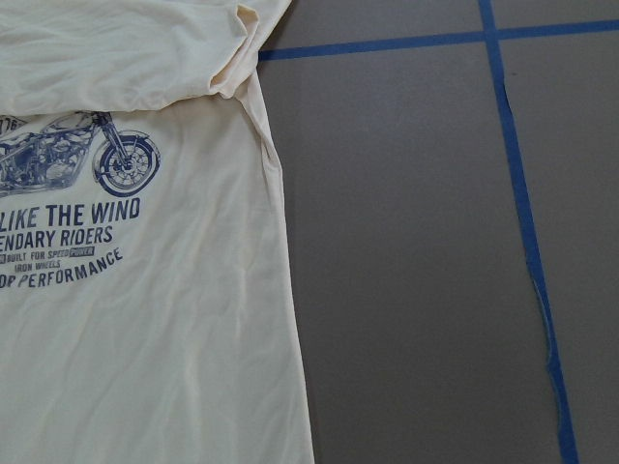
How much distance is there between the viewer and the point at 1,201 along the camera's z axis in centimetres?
34.3

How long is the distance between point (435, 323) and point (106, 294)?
0.229 m

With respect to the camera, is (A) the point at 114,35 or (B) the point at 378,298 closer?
(B) the point at 378,298

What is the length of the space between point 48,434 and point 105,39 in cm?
30.9

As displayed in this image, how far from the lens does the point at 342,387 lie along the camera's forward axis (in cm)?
29.0

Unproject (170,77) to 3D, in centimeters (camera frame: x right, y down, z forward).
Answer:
(-11.1, -12.1, 35.5)

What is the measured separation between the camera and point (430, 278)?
30.7cm

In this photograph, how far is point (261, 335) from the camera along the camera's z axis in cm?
30.2

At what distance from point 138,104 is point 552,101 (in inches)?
12.64

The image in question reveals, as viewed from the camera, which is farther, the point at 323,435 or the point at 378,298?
the point at 378,298

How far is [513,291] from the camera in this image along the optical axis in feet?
0.987

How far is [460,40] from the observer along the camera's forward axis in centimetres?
36.1

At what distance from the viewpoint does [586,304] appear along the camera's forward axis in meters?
0.295

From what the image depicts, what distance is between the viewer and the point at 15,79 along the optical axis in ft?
1.186

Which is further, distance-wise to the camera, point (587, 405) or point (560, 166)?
point (560, 166)

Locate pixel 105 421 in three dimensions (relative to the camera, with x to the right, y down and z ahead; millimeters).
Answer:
(-133, 125, 291)

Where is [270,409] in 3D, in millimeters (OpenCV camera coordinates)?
(-26, 115, 287)

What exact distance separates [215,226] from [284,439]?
152mm

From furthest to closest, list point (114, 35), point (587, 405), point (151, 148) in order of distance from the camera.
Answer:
point (114, 35) > point (151, 148) > point (587, 405)

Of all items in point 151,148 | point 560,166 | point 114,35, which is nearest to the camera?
point 560,166

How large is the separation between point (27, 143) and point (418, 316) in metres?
0.329

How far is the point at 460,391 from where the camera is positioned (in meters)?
0.285

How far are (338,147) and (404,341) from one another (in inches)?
5.90
